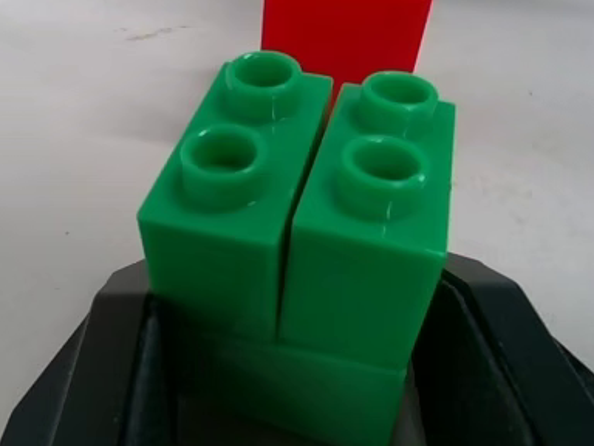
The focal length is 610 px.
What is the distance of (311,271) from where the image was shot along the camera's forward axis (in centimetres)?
7.0

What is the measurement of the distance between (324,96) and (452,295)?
33 mm

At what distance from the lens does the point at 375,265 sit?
68 mm

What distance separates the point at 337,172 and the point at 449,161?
1.6 centimetres

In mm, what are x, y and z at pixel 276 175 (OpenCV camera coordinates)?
(-3, -6, 75)

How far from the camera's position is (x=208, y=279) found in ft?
0.238

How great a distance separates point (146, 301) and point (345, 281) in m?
0.026

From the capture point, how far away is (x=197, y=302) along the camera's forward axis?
0.076 metres

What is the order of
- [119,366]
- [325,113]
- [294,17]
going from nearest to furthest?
[119,366] < [325,113] < [294,17]

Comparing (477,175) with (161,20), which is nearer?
(477,175)

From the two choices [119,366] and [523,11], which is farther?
[523,11]

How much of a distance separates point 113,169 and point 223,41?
57 mm

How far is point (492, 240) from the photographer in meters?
0.120

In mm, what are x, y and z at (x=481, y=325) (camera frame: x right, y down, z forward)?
(23, 13, 80)

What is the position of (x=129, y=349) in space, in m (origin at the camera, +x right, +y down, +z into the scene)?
(-0.020, 0.015, 0.069)

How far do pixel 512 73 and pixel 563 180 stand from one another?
4.2 cm

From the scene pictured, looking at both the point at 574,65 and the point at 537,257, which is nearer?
the point at 537,257

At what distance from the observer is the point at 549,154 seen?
14.1 centimetres

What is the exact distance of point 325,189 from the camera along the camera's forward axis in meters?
0.072

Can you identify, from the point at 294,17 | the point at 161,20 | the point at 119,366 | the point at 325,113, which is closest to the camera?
the point at 119,366

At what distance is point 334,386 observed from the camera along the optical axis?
0.270 ft

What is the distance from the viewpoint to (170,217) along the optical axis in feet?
0.226

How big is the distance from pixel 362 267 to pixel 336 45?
0.210ft
